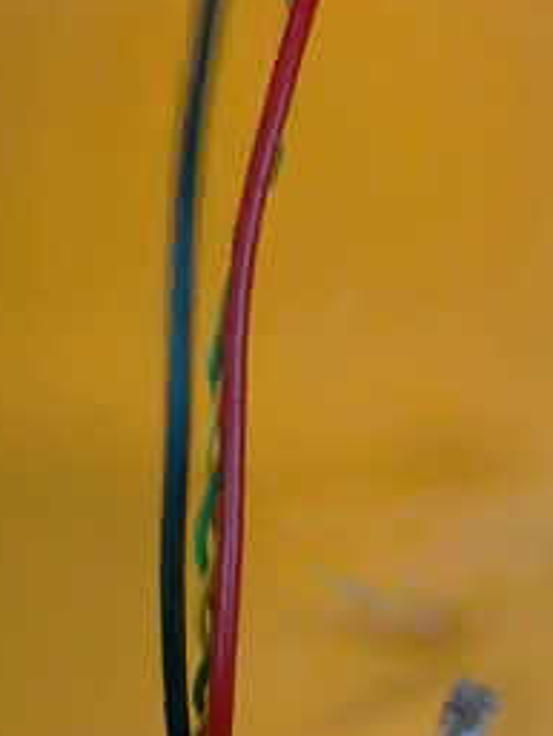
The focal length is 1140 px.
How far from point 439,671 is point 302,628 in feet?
0.076

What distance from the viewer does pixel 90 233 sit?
0.481ft

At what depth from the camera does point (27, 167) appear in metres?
0.142

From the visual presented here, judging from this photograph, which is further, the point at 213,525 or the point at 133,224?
the point at 213,525

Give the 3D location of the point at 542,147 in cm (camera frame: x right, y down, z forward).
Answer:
(3.2, -2.7, 13.9)

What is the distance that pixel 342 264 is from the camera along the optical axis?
148 mm

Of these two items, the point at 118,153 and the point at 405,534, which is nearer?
the point at 118,153

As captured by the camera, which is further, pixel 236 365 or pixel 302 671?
pixel 302 671

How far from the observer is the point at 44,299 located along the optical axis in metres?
0.152

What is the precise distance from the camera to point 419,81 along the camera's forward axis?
13.5 centimetres

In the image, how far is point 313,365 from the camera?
6.12 inches

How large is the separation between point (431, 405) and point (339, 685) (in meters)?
0.055

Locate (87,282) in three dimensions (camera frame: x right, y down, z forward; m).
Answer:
(-0.025, -0.012, 0.150)

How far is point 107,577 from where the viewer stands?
176 mm

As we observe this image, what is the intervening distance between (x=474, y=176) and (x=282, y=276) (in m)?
0.028

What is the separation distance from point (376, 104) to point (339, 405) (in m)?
0.043

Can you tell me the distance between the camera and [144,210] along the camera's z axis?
14.5 centimetres

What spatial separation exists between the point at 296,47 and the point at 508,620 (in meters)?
0.094

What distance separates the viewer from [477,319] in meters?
0.151

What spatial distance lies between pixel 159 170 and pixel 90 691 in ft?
0.306

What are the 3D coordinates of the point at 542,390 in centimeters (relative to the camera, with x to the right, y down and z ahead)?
(3.6, 0.3, 15.6)
